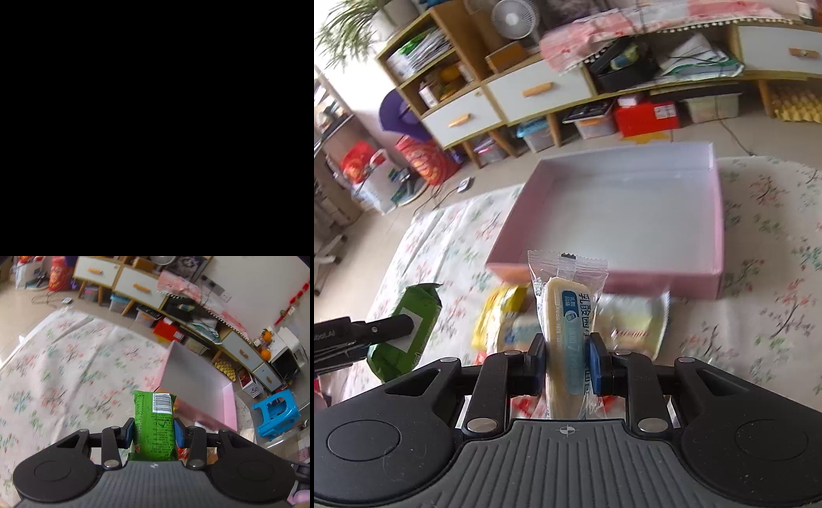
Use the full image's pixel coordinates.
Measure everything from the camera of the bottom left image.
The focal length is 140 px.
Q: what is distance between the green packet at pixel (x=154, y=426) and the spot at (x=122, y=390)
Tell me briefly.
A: Approximately 17.5 cm.
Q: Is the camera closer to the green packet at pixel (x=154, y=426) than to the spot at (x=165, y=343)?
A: Yes
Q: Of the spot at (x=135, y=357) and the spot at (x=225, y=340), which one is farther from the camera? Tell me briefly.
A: Farther: the spot at (x=225, y=340)
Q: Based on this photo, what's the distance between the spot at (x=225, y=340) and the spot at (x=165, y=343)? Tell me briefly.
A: I'd say 48.3 cm.
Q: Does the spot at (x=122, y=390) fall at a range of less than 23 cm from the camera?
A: No
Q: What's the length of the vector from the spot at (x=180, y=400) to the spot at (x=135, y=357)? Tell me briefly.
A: I get 16.1 cm.
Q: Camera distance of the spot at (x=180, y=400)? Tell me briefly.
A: The depth is 28.9 cm.
